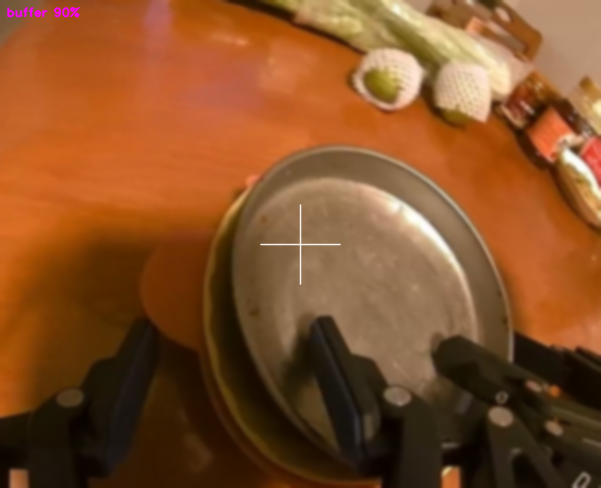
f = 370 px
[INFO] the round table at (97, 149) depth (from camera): 6.5 inches
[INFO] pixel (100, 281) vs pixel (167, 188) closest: pixel (100, 281)
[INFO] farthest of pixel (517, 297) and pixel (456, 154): pixel (456, 154)
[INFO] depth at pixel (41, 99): 6.5 inches
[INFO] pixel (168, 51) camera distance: 9.2 inches
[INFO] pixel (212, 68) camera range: 9.5 inches
